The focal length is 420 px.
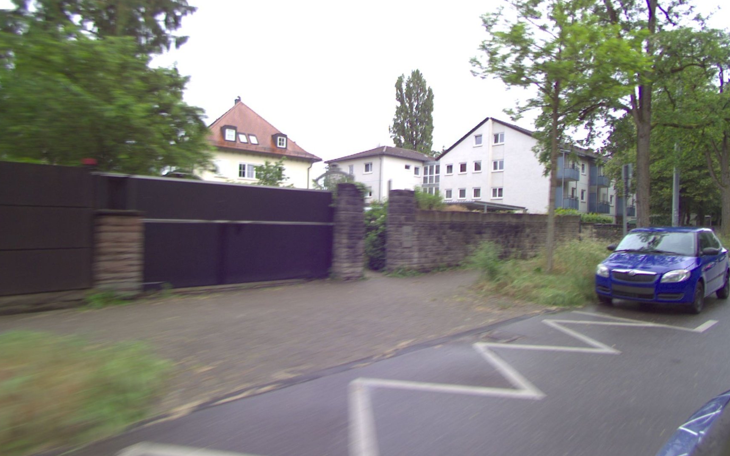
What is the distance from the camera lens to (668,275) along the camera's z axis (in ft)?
24.7

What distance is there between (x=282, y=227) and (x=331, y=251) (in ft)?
4.76

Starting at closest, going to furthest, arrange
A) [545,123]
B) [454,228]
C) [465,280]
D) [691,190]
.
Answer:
[465,280], [454,228], [545,123], [691,190]

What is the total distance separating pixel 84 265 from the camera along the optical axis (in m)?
6.42

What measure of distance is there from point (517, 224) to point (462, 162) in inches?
1318

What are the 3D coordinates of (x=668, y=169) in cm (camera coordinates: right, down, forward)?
(2228, -411, 3137)

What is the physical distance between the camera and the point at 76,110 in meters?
7.39

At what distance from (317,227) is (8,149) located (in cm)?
628

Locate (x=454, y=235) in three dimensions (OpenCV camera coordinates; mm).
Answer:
(2663, 213, 12615)

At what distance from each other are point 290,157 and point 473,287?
3578cm

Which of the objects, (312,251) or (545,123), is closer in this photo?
(312,251)

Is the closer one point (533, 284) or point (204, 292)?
point (204, 292)

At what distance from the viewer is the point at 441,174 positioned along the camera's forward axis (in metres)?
49.3

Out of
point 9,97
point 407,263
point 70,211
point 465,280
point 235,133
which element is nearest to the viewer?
point 70,211

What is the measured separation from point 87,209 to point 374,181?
140ft

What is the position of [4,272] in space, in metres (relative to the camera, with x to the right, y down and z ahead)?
(-5.08, 0.60, 5.81)

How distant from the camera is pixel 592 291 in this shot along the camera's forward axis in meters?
8.80

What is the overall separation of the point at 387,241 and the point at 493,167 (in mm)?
36501

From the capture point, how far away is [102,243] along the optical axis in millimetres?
6581

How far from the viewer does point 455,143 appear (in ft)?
156

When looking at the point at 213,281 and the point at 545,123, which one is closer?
the point at 213,281

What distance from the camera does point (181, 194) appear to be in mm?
7828

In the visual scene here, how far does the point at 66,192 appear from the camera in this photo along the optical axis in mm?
6268
